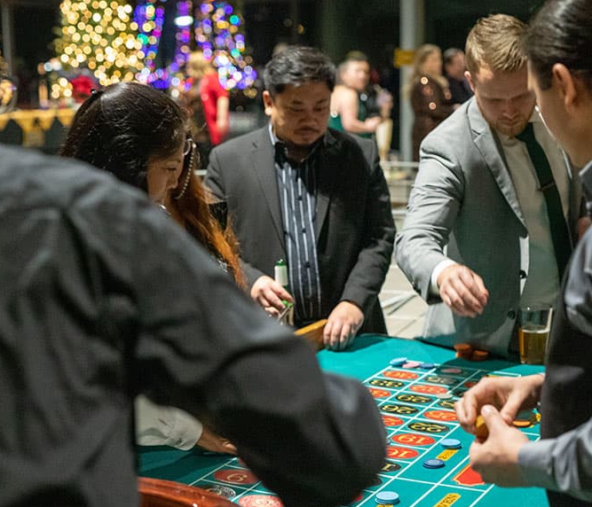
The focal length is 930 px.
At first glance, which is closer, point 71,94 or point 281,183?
point 281,183

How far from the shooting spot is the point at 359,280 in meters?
3.34

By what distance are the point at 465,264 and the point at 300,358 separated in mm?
2215

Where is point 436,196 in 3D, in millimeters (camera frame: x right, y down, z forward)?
(436, -178, 2902)

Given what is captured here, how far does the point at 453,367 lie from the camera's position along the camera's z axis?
2814 millimetres

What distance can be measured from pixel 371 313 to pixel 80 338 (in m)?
2.79

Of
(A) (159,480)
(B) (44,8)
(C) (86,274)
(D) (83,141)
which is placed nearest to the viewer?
(C) (86,274)

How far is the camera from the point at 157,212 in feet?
2.82

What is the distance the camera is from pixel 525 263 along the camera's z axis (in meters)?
2.90

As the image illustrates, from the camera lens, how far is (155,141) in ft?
7.00

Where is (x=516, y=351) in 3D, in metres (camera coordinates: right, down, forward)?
(0.69, 0.31, 2.93)

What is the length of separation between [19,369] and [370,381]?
195 cm

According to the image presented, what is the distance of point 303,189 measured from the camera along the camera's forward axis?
3.51 meters

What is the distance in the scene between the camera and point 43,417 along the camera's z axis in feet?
2.60

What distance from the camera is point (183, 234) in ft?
2.86

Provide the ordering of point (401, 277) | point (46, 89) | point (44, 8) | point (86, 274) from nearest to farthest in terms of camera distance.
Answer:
point (86, 274) < point (401, 277) < point (46, 89) < point (44, 8)

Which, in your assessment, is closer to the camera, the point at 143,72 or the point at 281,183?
the point at 281,183

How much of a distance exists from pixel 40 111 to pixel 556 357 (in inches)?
422

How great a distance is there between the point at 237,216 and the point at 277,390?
2.69 metres

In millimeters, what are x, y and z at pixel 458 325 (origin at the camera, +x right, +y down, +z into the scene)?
(519, 231, 2983)

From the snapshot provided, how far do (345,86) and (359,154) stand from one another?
622 cm

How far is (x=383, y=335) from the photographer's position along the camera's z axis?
10.7ft

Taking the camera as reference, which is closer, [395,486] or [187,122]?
[395,486]
